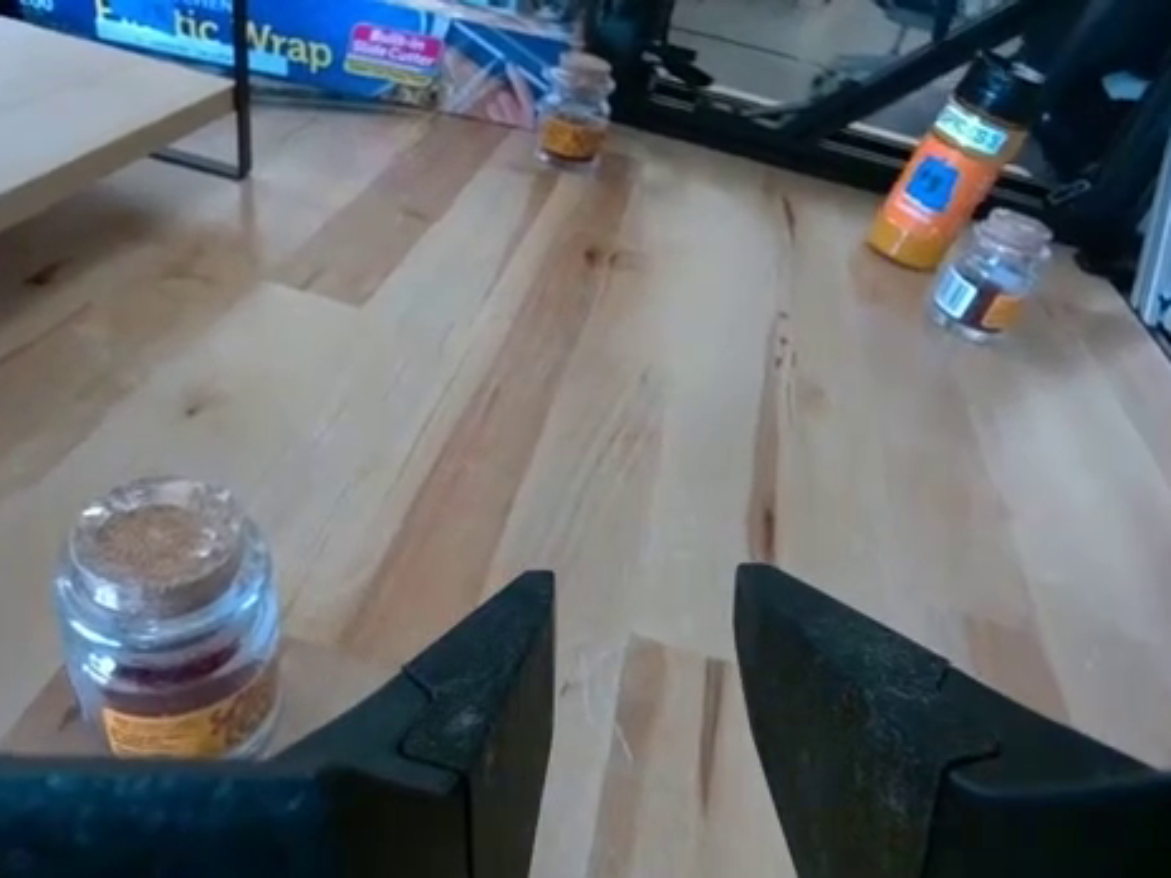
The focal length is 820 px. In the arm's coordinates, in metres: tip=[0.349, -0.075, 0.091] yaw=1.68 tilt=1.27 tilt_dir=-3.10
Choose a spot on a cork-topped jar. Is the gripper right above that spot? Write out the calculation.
Cork-topped jar: at (165, 619)
Spot straight below the gripper: below the picture
Gap right in the picture ≈ -0.074 m
Gap up in the picture ≈ 0.023 m
Picture right, in the arm's axes = (cos(yaw), sin(yaw)) = (cos(1.68), sin(1.68)) = (-0.109, 0.994)
Picture up, in the arm's axes = (-sin(yaw), cos(yaw)) = (-0.994, -0.109)
Move = gap right · picture right + gap up · picture up = -0.074 · (-0.109, 0.994) + 0.023 · (-0.994, -0.109) = (-0.015, -0.076) m
Target = tip + move = (0.349, -0.075) + (-0.015, -0.076) = (0.334, -0.151) m
Distance to move = √((-0.015)² + (-0.076)²) = 0.077 m
Lined up (within 0.02 m)? 0.077 ≥ 0.02, so no
